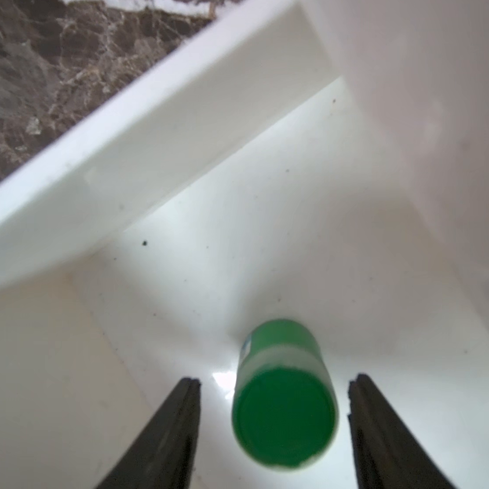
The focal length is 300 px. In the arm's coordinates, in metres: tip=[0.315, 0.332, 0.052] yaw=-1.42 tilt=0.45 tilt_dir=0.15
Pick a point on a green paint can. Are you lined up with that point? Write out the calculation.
Green paint can: at (282, 417)
Where the gripper would land: (271, 394)
Error right in the image ≈ 0.003 m
Error up in the image ≈ 0.001 m
Image right, in the arm's axes = (cos(yaw), sin(yaw)) = (cos(-1.42), sin(-1.42)) = (0.150, -0.989)
Image up, in the arm's axes = (-sin(yaw), cos(yaw)) = (0.989, 0.150)
Move = error right × image right + error up × image up = 0.003 × (0.150, -0.989) + 0.001 × (0.989, 0.150) = (0.001, -0.003) m
Target = tip + move = (0.315, 0.332) + (0.001, -0.003) = (0.316, 0.329) m
Length of the move = √(0.001² + (-0.003)²) = 0.003 m
Lined up (within 0.02 m)? 0.003 < 0.02, so yes
